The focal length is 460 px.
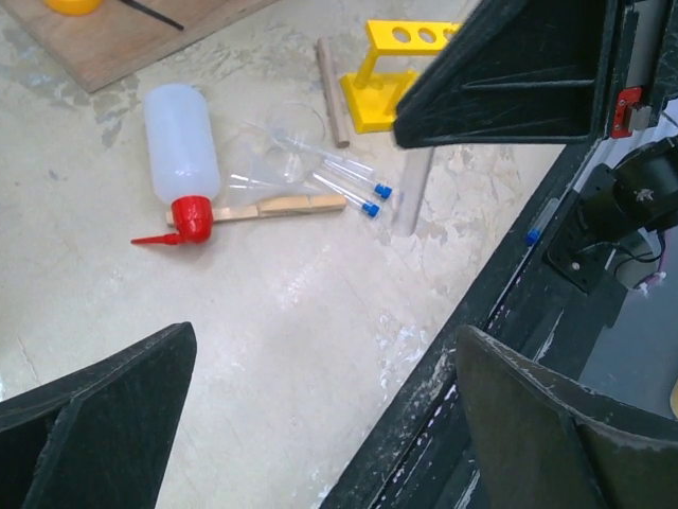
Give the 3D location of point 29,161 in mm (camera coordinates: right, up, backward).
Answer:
(-280, 84, -414)

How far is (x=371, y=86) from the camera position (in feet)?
1.786

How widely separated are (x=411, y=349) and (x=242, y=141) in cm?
27.7

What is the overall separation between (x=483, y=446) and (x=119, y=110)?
469 millimetres

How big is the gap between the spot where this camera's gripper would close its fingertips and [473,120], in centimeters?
11.3

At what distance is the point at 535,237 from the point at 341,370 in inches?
11.59

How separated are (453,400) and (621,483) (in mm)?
404

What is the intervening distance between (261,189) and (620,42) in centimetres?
35.0

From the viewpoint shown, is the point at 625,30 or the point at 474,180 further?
the point at 474,180

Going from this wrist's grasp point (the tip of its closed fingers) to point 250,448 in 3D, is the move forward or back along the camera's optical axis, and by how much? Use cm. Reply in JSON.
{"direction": "forward", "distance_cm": 22.9}

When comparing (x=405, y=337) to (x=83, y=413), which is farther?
(x=405, y=337)

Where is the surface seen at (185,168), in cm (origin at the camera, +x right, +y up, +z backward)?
(-13.3, 7.5, -39.8)

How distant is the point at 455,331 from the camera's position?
472 mm

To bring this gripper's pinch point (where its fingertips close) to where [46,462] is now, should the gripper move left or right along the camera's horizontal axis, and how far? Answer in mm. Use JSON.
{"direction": "left", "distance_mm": 42}

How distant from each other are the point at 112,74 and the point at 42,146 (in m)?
0.101

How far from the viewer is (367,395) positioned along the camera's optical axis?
1.383 ft

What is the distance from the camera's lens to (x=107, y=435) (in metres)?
0.093

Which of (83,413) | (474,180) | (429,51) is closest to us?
(83,413)

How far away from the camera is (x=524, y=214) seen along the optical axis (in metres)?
0.560

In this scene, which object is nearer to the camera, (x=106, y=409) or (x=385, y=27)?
(x=106, y=409)

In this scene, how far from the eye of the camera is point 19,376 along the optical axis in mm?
351

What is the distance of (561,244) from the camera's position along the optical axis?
21.44 inches

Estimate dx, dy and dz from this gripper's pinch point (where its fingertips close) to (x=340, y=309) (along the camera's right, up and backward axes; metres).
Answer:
(0.007, -0.028, -0.297)

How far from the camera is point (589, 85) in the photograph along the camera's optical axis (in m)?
0.170

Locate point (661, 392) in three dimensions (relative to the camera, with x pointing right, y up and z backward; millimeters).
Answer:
(367, -157, -509)

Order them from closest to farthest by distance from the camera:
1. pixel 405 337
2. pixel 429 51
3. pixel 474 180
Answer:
pixel 405 337
pixel 429 51
pixel 474 180

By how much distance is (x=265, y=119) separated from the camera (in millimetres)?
503
